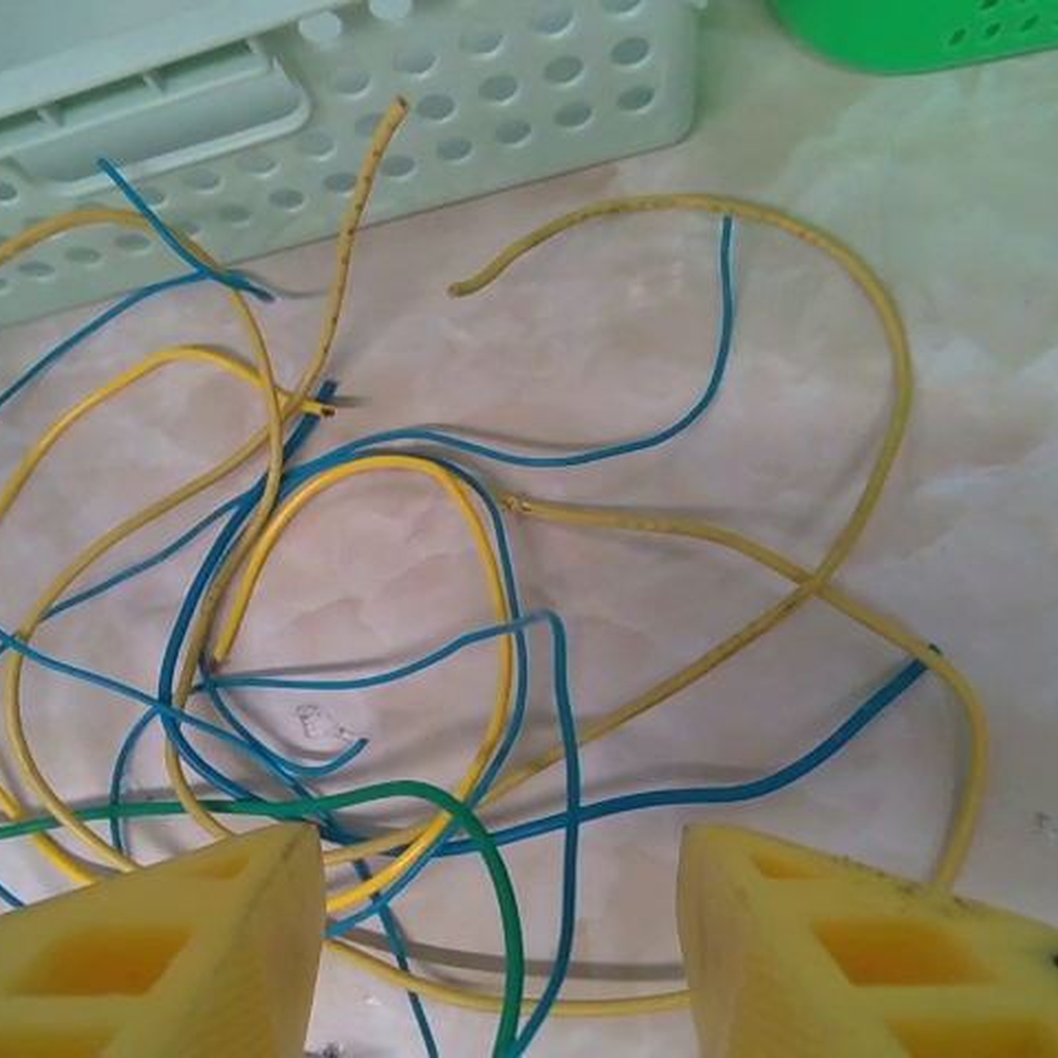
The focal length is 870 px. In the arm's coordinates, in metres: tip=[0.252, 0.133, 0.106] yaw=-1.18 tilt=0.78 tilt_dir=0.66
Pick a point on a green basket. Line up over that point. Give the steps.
Green basket: at (871, 34)
Going straight down, the gripper lands at: (616, 833)
Offset right in the image ~ 0.069 m
Offset up in the image ~ 0.172 m
Image right, in the arm's axes = (cos(yaw), sin(yaw)) = (cos(-1.18), sin(-1.18)) = (0.381, -0.925)
Image up, in the arm's axes = (-sin(yaw), cos(yaw)) = (0.925, 0.381)
Move = offset right * image right + offset up * image up = 0.069 * (0.381, -0.925) + 0.172 * (0.925, 0.381) = (0.185, 0.002) m
Target = tip + move = (0.252, 0.133) + (0.185, 0.002) = (0.437, 0.135) m
Distance to move = sqrt(0.185**2 + 0.002**2) = 0.185 m
Lined up before moving (within 0.02 m)? 0.185 >= 0.02, so no
